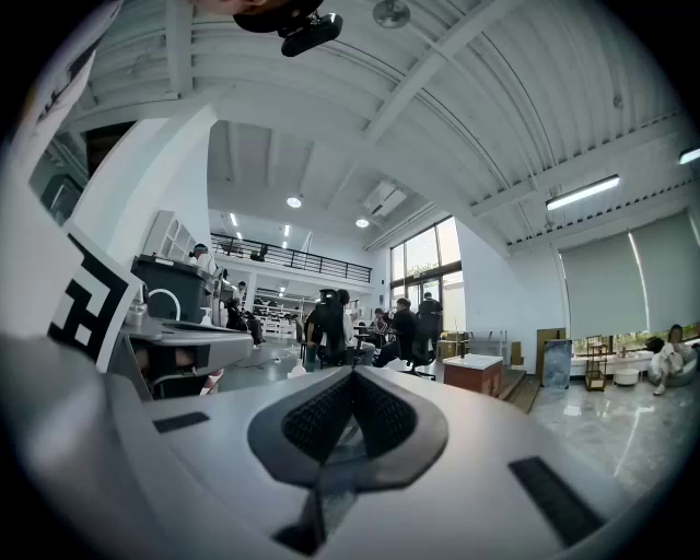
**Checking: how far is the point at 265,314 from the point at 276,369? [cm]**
Straight line: 444.4 cm.

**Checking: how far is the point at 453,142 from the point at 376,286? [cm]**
Straight line: 618.5 cm.

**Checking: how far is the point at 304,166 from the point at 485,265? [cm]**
Straight line: 637.4 cm.

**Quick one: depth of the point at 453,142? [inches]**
Roughly 48.8 in from the viewpoint.

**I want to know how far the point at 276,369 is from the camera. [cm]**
The point at 276,369 sits about 218.2 cm away.

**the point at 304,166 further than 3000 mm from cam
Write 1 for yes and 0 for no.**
1

